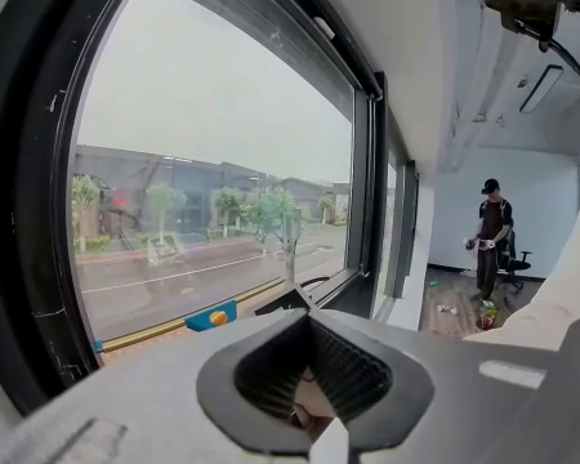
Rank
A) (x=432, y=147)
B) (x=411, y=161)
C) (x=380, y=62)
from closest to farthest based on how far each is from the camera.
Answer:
(x=380, y=62) → (x=432, y=147) → (x=411, y=161)

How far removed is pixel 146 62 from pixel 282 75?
312 millimetres

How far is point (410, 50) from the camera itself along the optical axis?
44.5 cm

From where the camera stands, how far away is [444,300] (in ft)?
6.898

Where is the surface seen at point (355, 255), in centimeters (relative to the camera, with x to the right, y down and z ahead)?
(25.4, 9.6, 73.7)

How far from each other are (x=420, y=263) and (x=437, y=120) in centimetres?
244.7

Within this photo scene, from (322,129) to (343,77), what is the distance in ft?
0.893

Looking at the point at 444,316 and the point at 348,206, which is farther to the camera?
the point at 444,316

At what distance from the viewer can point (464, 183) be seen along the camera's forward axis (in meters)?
2.765

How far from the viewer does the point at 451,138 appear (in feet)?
5.269

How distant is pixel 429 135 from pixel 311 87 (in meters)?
1.227

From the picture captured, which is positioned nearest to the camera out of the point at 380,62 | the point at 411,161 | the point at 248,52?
the point at 248,52

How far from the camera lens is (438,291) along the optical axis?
2.367 m

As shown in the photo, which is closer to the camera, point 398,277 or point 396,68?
point 396,68

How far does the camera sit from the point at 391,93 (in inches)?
29.69

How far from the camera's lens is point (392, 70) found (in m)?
0.581

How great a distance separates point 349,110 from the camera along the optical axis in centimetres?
65.0

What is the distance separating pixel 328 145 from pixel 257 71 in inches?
12.63

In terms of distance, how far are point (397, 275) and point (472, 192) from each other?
2.432 m

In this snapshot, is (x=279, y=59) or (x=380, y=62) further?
(x=380, y=62)

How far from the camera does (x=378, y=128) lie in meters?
0.653

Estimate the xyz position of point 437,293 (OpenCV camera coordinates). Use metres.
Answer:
(2.102, 0.927, 2.328)

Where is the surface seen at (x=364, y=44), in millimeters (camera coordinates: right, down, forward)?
(253, -658, 477)
